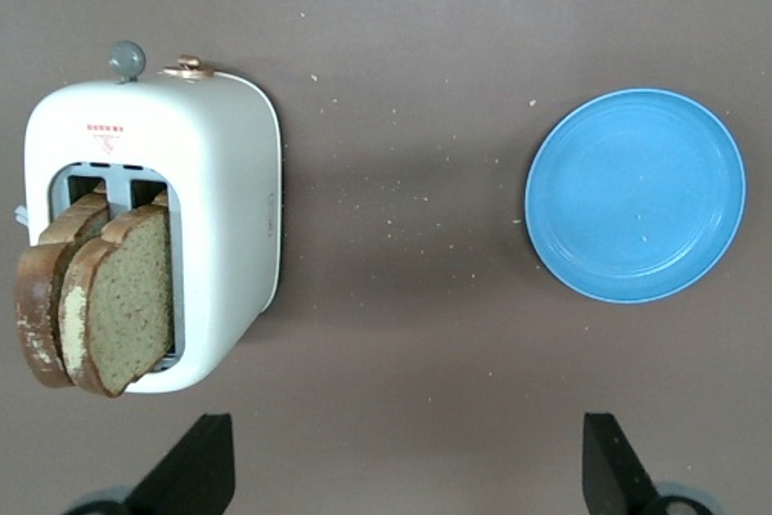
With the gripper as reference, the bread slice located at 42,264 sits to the left.
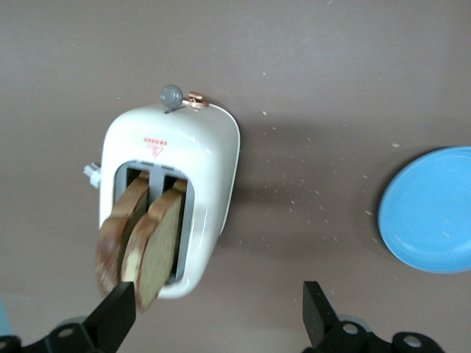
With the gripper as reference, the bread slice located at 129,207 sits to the left.
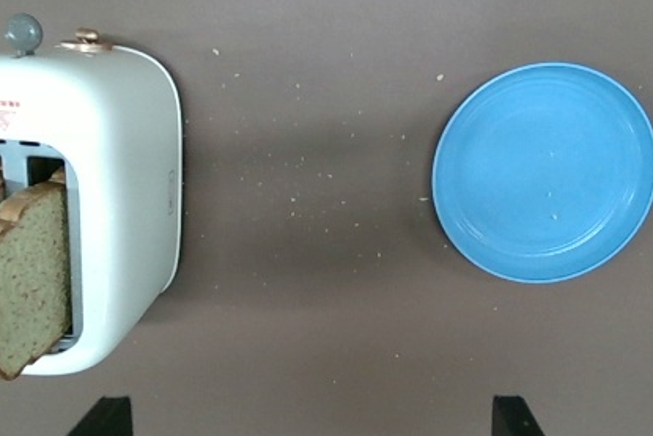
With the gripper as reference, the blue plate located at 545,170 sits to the right.
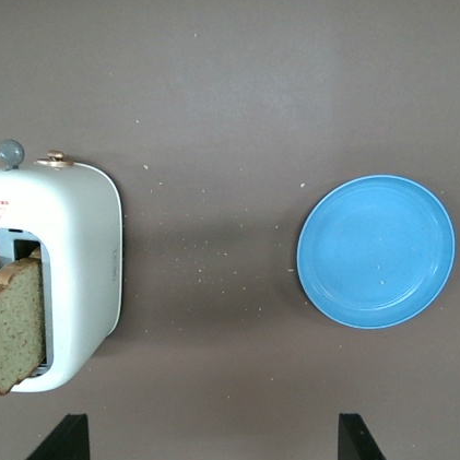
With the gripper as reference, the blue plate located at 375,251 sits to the right.
